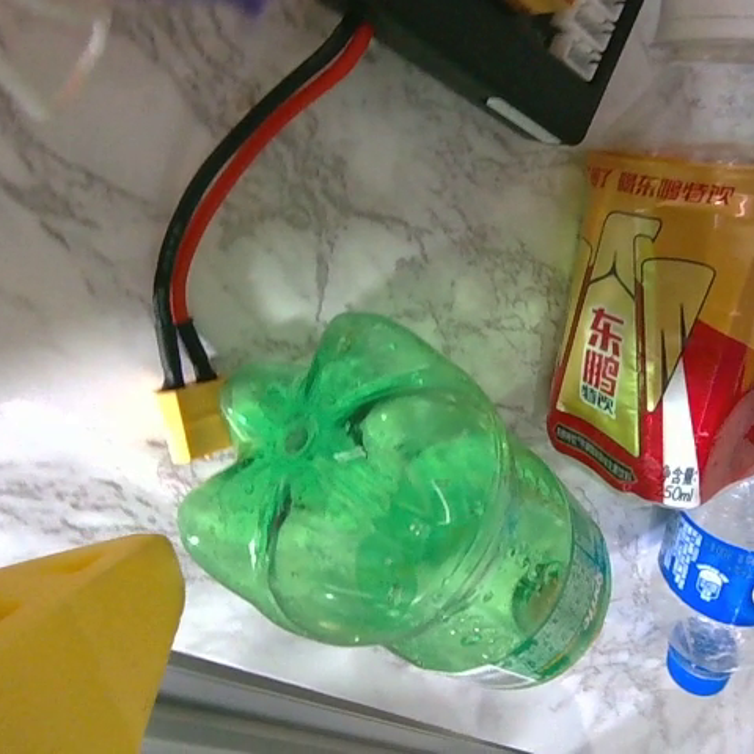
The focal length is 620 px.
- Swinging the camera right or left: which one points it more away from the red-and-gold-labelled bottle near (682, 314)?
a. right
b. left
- b
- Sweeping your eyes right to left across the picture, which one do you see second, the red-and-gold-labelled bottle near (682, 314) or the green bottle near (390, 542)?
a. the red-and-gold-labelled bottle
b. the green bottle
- b
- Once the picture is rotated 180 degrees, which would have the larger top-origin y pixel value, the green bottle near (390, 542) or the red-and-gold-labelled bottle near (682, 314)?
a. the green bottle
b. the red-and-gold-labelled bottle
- b
